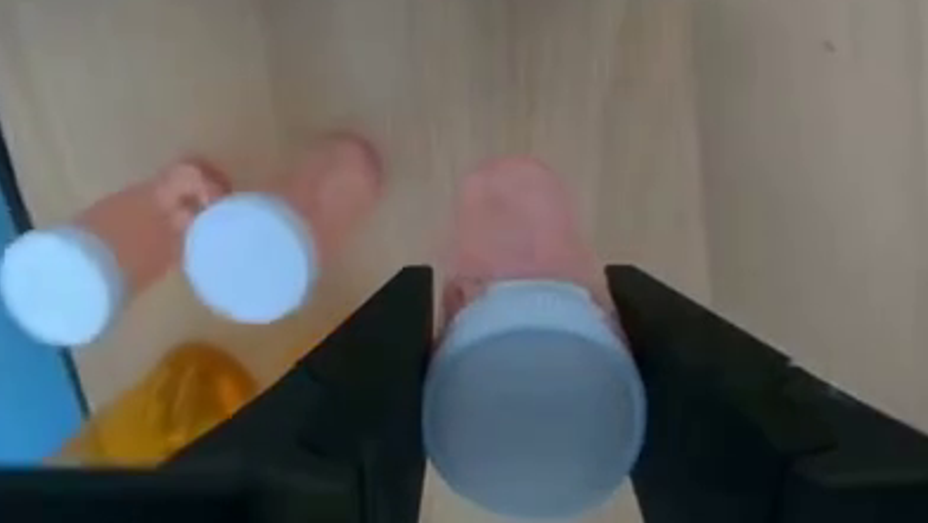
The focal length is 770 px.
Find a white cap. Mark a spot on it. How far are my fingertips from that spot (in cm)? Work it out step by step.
Where the fingertips would meet: pixel (532, 292), depth ~ 10.9 cm
White cap: pixel (252, 247), depth ~ 15.5 cm
Forward = object depth - fingertip depth = 15.5 - 10.9 = 4.6 cm
Right of the fingertips ~ -5.2 cm
Down from the fingertips ~ -0.1 cm
Distance = sqrt(forward**2 + right**2 + down**2) = sqrt(4.6**2 + (-5.2)**2 + (-0.1)**2) = 6.9 cm
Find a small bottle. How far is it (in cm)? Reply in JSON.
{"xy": [76, 268], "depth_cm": 16.4}
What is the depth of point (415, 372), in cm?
7.7
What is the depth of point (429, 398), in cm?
8.3
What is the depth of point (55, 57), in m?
0.22
